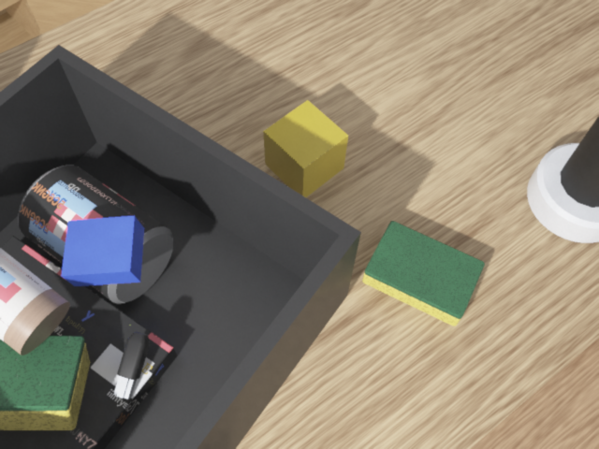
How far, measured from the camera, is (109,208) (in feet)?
1.632

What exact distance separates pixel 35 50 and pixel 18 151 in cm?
19.7

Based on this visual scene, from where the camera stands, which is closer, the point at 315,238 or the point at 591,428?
the point at 315,238

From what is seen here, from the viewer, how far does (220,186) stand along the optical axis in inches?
19.86

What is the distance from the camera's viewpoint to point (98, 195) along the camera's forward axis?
1.656 ft

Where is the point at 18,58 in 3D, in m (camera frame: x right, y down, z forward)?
(-0.302, -0.178, 0.669)

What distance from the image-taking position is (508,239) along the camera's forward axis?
1.878ft

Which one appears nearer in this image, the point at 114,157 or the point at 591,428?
the point at 114,157

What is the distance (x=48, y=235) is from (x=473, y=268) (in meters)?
0.352

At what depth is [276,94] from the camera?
0.650 m

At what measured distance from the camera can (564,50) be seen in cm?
68.5

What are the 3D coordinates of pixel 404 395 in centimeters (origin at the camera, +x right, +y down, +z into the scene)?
(8.5, 13.8, 50.4)

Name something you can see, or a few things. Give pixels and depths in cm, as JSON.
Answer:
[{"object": "sponge", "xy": [423, 272], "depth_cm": 52.9}, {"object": "block", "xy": [103, 251], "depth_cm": 45.2}]

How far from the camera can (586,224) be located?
544mm

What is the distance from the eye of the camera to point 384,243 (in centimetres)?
54.2

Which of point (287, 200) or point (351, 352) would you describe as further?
point (351, 352)

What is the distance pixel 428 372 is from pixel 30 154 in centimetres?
38.8

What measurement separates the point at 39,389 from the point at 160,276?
0.485ft
